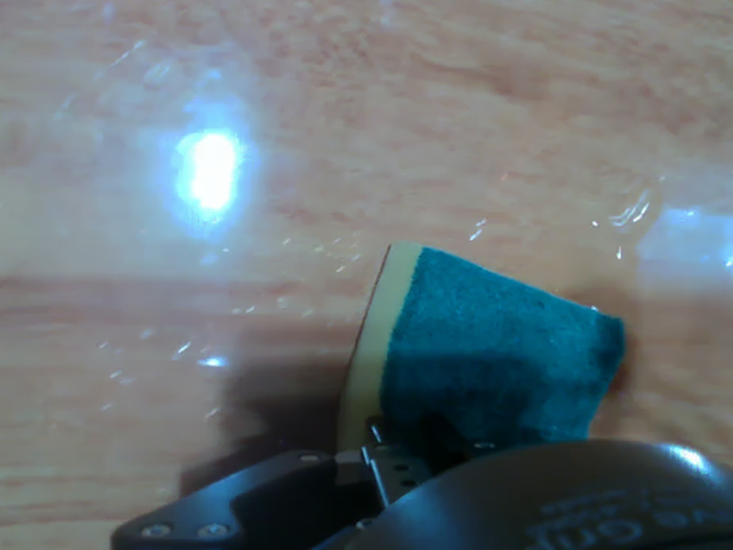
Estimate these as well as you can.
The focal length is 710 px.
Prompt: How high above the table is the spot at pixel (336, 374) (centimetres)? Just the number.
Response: 0

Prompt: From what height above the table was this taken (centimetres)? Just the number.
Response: 24

